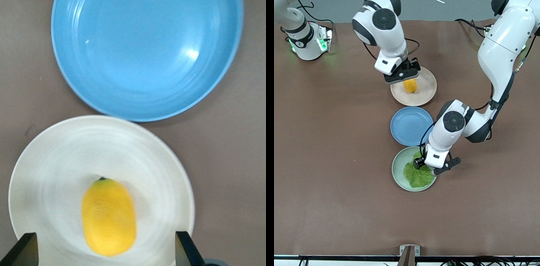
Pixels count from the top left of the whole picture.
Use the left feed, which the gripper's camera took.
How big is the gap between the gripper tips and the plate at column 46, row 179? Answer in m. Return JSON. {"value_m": 0.17}
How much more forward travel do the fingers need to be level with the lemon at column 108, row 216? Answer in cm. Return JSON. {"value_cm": 9}
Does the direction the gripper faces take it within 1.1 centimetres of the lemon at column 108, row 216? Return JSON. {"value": false}
